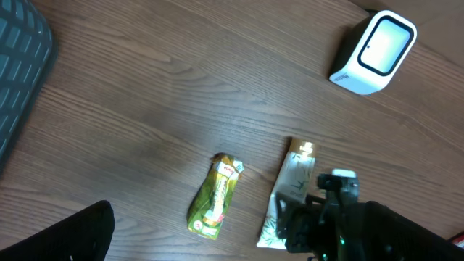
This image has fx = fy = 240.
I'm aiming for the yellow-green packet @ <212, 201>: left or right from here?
left
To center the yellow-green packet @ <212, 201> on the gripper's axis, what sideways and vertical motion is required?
3.5cm left, 19.6cm down
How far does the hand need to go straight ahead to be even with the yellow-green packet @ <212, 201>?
21.9cm
